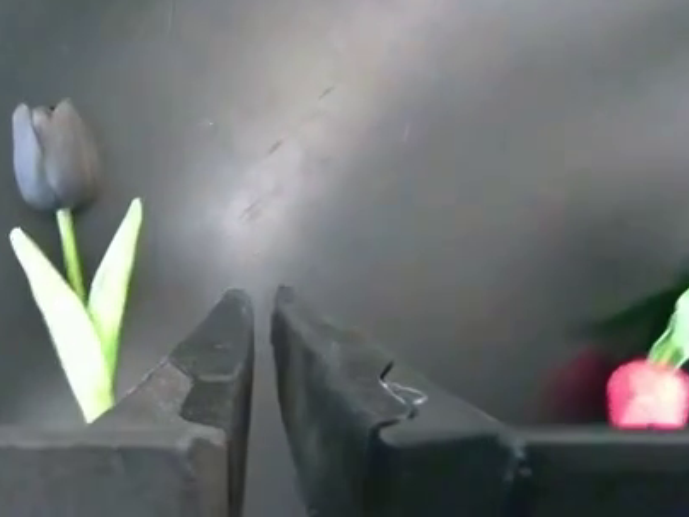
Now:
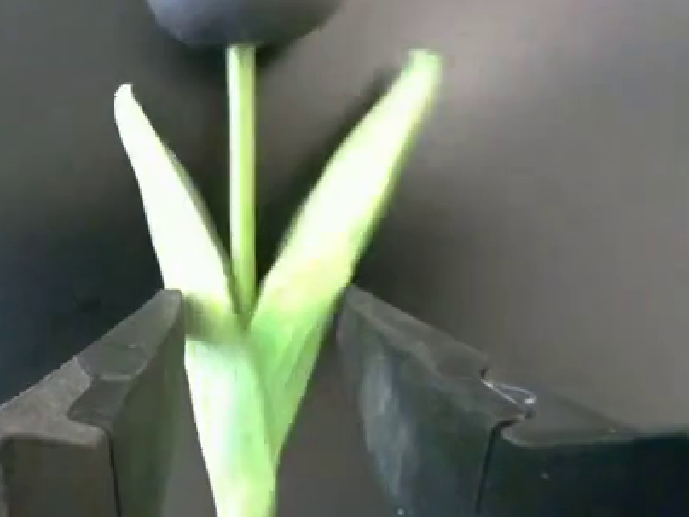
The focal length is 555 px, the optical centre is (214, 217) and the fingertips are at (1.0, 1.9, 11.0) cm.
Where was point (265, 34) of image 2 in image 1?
[73, 204]
